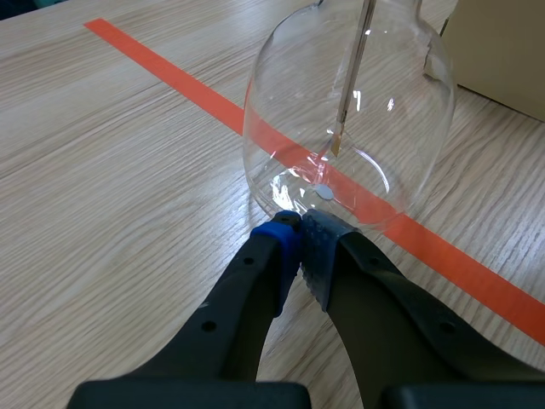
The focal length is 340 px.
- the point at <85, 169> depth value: 0.203 metres.
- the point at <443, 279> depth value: 0.163 metres.
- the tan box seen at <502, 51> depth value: 0.227 metres.
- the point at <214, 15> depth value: 0.326 metres.
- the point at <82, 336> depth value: 0.145 metres.
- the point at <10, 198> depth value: 0.190 metres.
